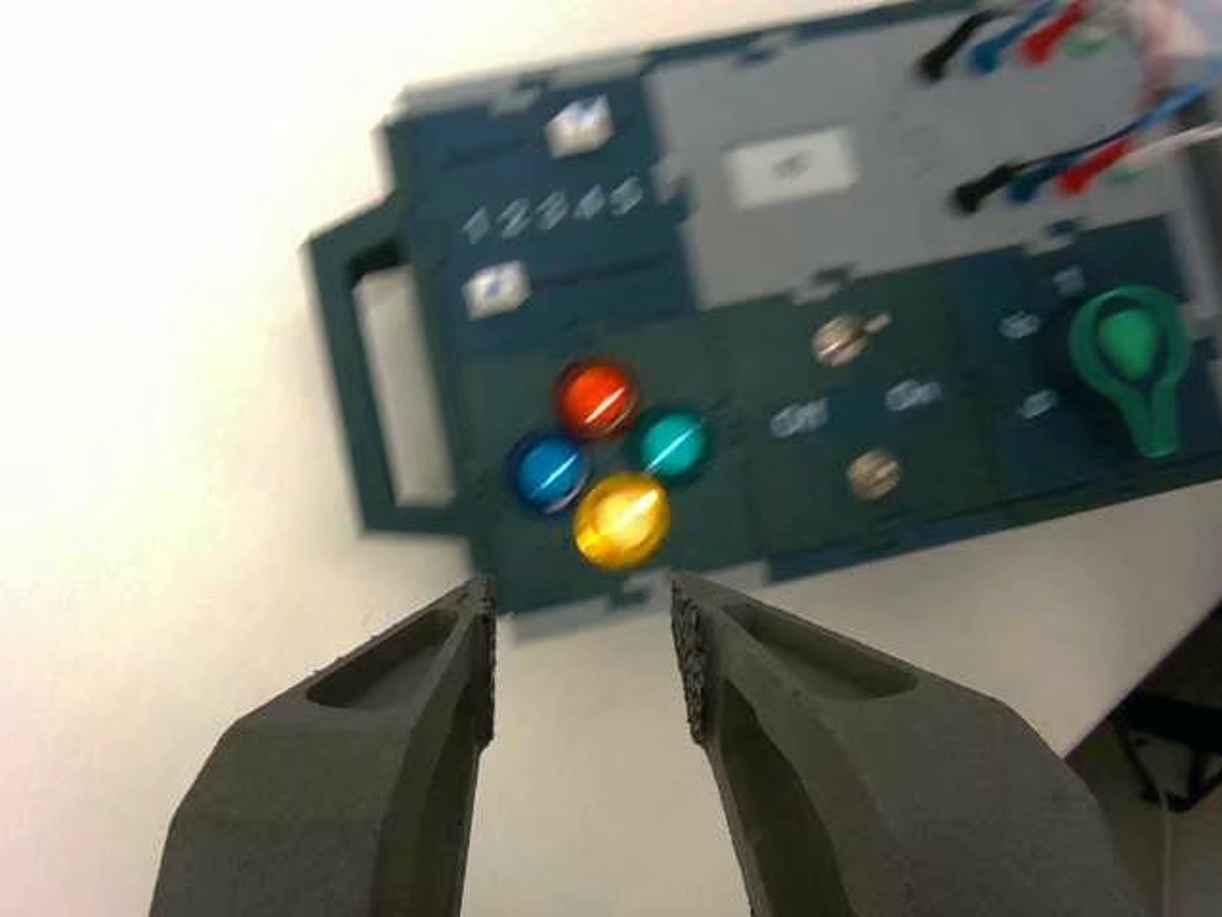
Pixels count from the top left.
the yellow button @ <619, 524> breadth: 35mm
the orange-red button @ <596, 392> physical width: 31mm
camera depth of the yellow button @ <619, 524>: 309mm
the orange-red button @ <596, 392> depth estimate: 312mm
